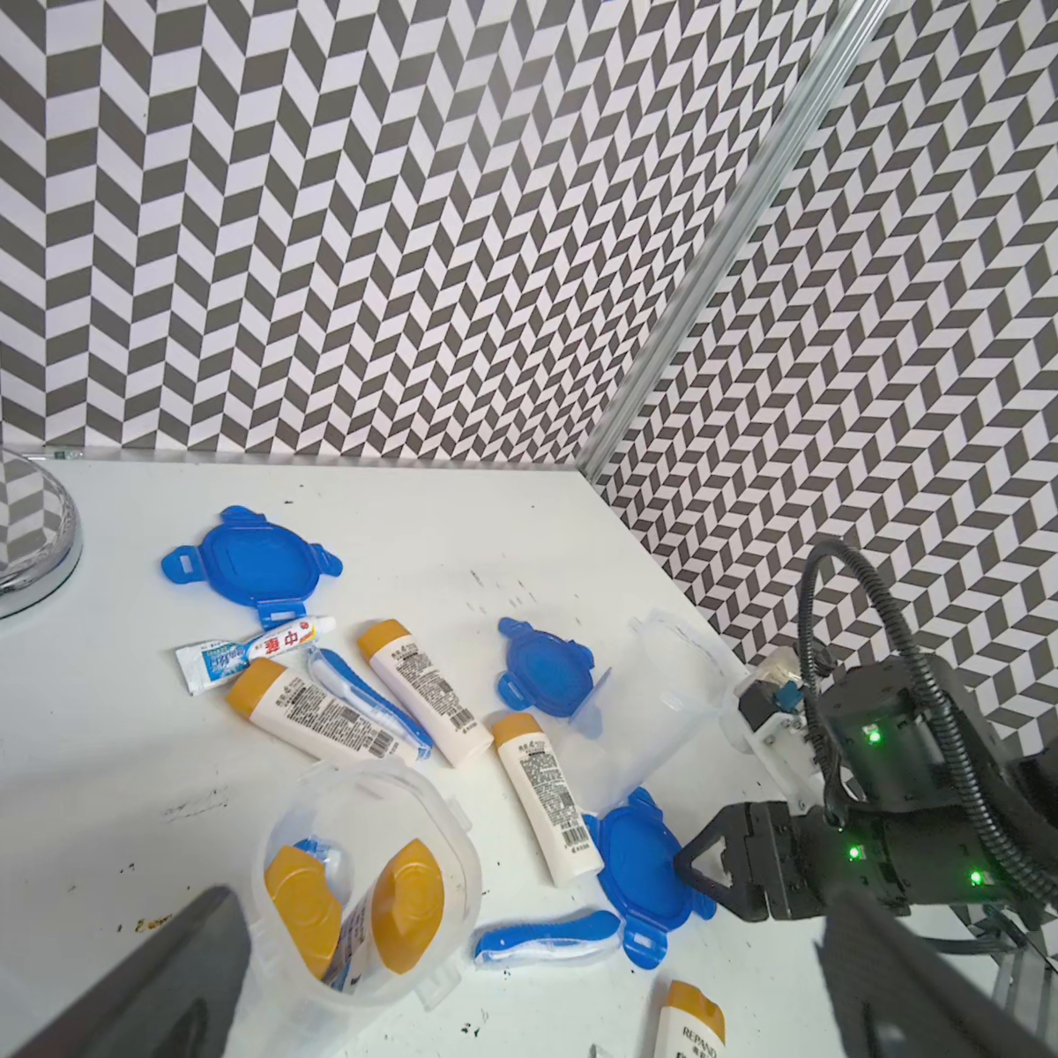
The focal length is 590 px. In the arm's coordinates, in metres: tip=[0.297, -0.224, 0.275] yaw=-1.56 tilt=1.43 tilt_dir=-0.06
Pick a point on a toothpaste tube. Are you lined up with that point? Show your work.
Toothpaste tube: pixel (217, 659)
Going straight down, the gripper lands: below the image
Offset right in the image ~ -0.091 m
Offset up in the image ~ 0.231 m
Image right, in the arm's axes = (cos(yaw), sin(yaw)) = (cos(-1.56), sin(-1.56)) = (0.011, -1.000)
Image up, in the arm's axes = (-sin(yaw), cos(yaw)) = (1.000, 0.011)
Move = offset right * image right + offset up * image up = -0.091 * (0.011, -1.000) + 0.231 * (1.000, 0.011) = (0.230, 0.094) m
Target = tip + move = (0.297, -0.224) + (0.230, 0.094) = (0.527, -0.130) m
Length of the move = sqrt(0.230**2 + 0.094**2) = 0.248 m
Lined up (within 0.02 m)? 0.248 >= 0.02, so no
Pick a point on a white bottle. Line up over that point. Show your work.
White bottle: pixel (522, 743)
Going straight down, the gripper lands: below the image
Offset right in the image ~ 0.127 m
Offset up in the image ~ 0.237 m
Image right, in the arm's axes = (cos(yaw), sin(yaw)) = (cos(-1.56), sin(-1.56)) = (0.011, -1.000)
Image up, in the arm's axes = (-sin(yaw), cos(yaw)) = (1.000, 0.011)
Move = offset right * image right + offset up * image up = 0.127 * (0.011, -1.000) + 0.237 * (1.000, 0.011) = (0.238, -0.124) m
Target = tip + move = (0.297, -0.224) + (0.238, -0.124) = (0.535, -0.348) m
Length of the move = sqrt(0.238**2 + (-0.124)**2) = 0.268 m
Lined up already (within 0.02 m)? 0.268 >= 0.02, so no
